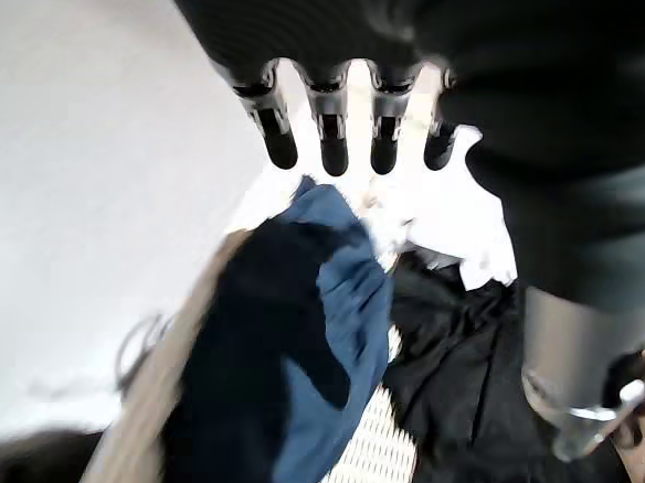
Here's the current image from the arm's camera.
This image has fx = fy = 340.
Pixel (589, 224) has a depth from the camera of 5.6 cm.
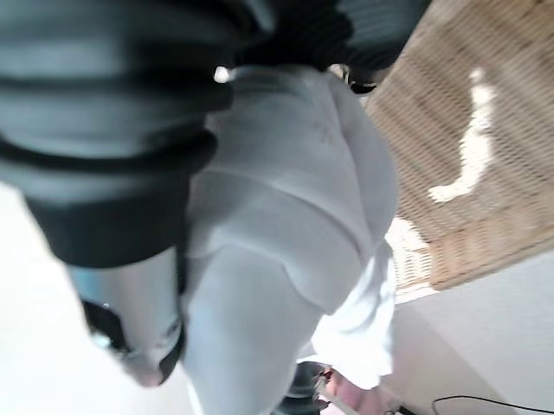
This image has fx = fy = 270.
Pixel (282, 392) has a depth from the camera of 9.6 cm.
